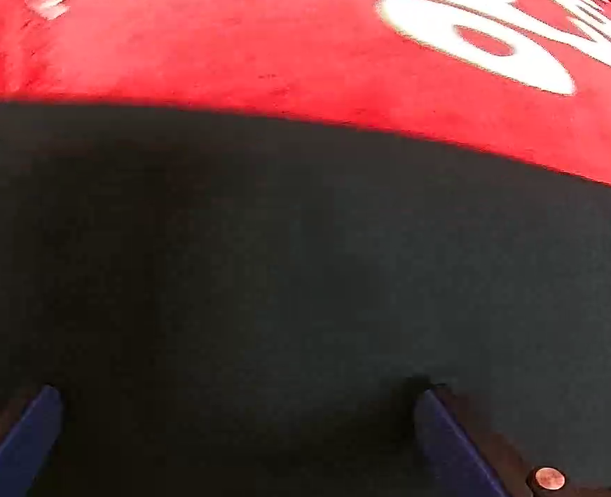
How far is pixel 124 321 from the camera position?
10.0cm

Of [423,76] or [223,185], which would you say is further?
[423,76]

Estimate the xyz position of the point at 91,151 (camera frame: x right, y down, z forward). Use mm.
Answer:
(-61, -29, 111)

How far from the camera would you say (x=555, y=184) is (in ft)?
0.48

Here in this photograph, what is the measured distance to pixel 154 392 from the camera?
0.312ft

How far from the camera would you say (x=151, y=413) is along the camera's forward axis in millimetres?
94

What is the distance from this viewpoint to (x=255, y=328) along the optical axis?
4.19 inches

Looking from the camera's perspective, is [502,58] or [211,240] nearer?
[211,240]

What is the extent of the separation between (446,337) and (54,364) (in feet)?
0.35

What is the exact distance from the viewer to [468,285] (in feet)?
0.41

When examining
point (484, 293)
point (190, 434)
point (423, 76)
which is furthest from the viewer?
point (423, 76)

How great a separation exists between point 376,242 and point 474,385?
5.1 cm

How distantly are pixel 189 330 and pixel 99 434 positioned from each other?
3.5cm

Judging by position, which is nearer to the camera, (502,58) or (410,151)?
(410,151)

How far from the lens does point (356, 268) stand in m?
0.12

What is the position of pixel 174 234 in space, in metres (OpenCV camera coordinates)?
(-0.034, -0.004, 0.109)

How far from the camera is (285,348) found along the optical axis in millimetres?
106

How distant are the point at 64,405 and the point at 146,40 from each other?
16.3cm

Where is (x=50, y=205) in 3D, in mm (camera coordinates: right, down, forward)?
(-70, -13, 105)

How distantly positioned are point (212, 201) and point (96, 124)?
0.144 ft

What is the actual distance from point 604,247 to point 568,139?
0.07m

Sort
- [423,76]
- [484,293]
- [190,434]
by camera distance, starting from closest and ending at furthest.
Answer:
1. [190,434]
2. [484,293]
3. [423,76]

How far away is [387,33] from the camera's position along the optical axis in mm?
190
